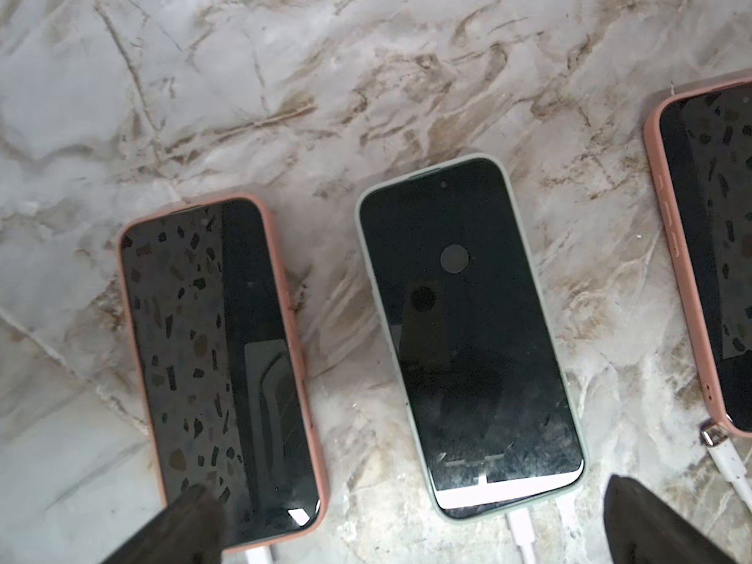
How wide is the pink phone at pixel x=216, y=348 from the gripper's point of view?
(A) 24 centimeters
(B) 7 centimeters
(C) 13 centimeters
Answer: (B) 7 centimeters
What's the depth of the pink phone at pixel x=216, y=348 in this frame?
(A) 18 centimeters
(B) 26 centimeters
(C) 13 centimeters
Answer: (A) 18 centimeters
